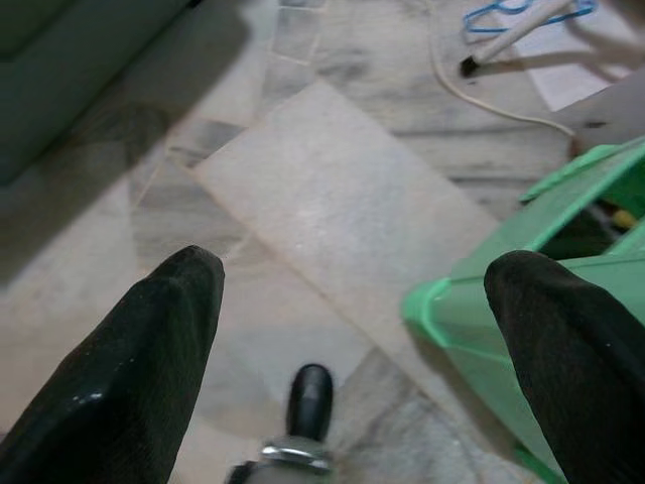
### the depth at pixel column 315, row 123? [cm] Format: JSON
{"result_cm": 73.5}

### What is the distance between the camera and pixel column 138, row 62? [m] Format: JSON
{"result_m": 0.794}

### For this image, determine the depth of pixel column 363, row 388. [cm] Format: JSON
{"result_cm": 65.0}

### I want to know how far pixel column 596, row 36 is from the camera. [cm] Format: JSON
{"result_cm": 74.8}

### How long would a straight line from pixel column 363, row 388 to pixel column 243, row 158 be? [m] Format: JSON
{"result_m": 0.440}

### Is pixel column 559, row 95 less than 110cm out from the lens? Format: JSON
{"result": true}

